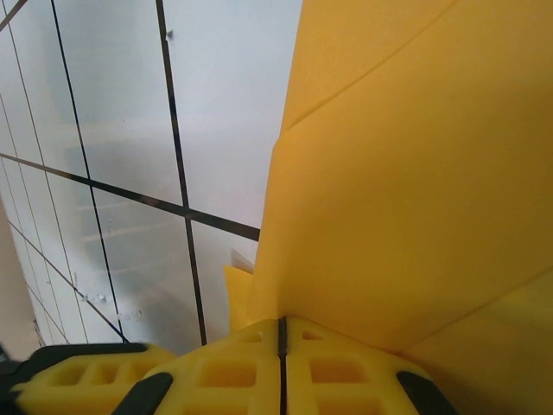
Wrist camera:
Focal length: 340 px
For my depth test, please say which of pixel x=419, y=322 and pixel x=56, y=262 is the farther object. pixel x=56, y=262
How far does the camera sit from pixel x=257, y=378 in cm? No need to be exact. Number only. 6
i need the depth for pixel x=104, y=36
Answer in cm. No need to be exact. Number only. 13
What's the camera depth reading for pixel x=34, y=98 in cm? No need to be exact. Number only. 23
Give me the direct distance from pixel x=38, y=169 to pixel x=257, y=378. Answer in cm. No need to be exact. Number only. 29
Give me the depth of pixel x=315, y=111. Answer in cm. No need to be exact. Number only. 7
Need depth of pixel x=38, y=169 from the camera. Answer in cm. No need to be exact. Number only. 27
